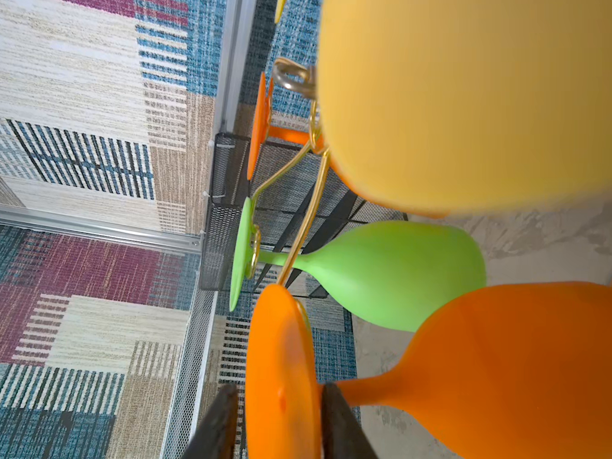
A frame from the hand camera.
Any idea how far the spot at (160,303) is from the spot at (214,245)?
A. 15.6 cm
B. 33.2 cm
B. 33.2 cm
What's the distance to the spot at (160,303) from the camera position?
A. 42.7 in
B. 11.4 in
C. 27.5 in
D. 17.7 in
C. 27.5 in
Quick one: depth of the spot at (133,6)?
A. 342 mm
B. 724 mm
A. 342 mm
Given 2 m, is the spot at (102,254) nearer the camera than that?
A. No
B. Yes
B. Yes
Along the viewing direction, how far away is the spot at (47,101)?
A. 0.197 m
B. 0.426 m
B. 0.426 m
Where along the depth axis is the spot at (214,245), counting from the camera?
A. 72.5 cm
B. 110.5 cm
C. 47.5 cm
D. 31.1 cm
C. 47.5 cm
